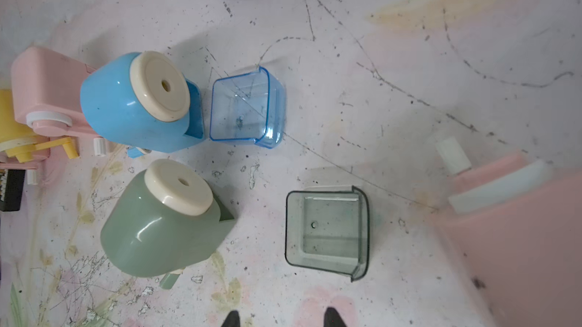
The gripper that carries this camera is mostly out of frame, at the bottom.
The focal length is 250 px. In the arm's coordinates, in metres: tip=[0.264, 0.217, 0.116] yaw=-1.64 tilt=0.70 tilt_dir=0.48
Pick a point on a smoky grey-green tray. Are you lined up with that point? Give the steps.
Smoky grey-green tray: at (326, 231)
Spot straight below the gripper: (334, 271)
Offset right in the picture ≈ -0.006 m
Offset up in the picture ≈ 0.029 m
Picture right, in the arm's axes = (cos(yaw), sin(yaw)) = (cos(-1.64), sin(-1.64)) = (-0.069, -0.998)
Picture up, in the arm's axes = (-sin(yaw), cos(yaw)) = (0.998, -0.069)
Move = offset right * picture right + offset up * picture up = -0.006 * (-0.069, -0.998) + 0.029 * (0.998, -0.069) = (0.029, 0.004) m
Goal = tip + move = (0.264, 0.217) + (0.029, 0.004) = (0.293, 0.221) m
Distance to move = sqrt(0.029^2 + 0.004^2) = 0.029 m
Lined up (within 0.02 m)? 0.029 >= 0.02, so no
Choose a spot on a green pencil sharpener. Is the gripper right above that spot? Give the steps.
Green pencil sharpener: at (160, 223)
Spot straight below the gripper: (334, 271)
Offset right in the picture ≈ -0.096 m
Offset up in the picture ≈ 0.034 m
Picture right, in the arm's axes = (cos(yaw), sin(yaw)) = (cos(-1.64), sin(-1.64)) = (-0.069, -0.998)
Picture up, in the arm's axes = (-sin(yaw), cos(yaw)) = (0.998, -0.069)
Move = offset right * picture right + offset up * picture up = -0.096 * (-0.069, -0.998) + 0.034 * (0.998, -0.069) = (0.041, 0.093) m
Goal = tip + move = (0.264, 0.217) + (0.041, 0.093) = (0.305, 0.310) m
Distance to move = sqrt(0.041^2 + 0.093^2) = 0.102 m
Lined up (within 0.02 m)? 0.102 >= 0.02, so no
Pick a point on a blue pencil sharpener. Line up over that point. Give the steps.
Blue pencil sharpener: at (136, 106)
Spot straight below the gripper: (334, 271)
Offset right in the picture ≈ -0.123 m
Offset up in the picture ≈ 0.111 m
Picture right, in the arm's axes = (cos(yaw), sin(yaw)) = (cos(-1.64), sin(-1.64)) = (-0.069, -0.998)
Picture up, in the arm's axes = (-sin(yaw), cos(yaw)) = (0.998, -0.069)
Move = offset right * picture right + offset up * picture up = -0.123 * (-0.069, -0.998) + 0.111 * (0.998, -0.069) = (0.119, 0.115) m
Goal = tip + move = (0.264, 0.217) + (0.119, 0.115) = (0.383, 0.332) m
Distance to move = sqrt(0.119^2 + 0.115^2) = 0.165 m
Lined up already (within 0.02 m)? 0.165 >= 0.02, so no
